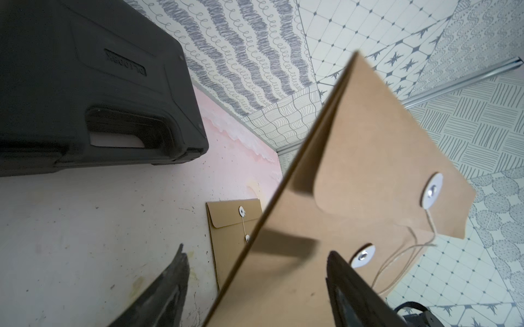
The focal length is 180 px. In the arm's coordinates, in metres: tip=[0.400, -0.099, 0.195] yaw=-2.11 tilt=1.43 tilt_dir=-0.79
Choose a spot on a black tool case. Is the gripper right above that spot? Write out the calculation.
Black tool case: at (95, 74)
Where the gripper would land: (76, 303)
Offset right in the picture ≈ -0.108 m, ignoring height (the point only appears right of the landing spot because of the viewpoint)
Offset up in the picture ≈ 0.134 m
Picture right, in the arm's axes = (cos(yaw), sin(yaw)) = (cos(-2.11), sin(-2.11)) = (-0.513, -0.858)
Picture up, in the arm's axes = (-sin(yaw), cos(yaw)) = (0.858, -0.513)
Move = offset right × picture right + offset up × picture up = -0.108 × (-0.513, -0.858) + 0.134 × (0.858, -0.513) = (0.170, 0.024) m
Target = tip + move = (0.400, -0.099) + (0.170, 0.024) = (0.570, -0.075) m
Length of the move = √(0.170² + 0.024²) = 0.172 m
Lined up (within 0.02 m)? 0.172 ≥ 0.02, so no
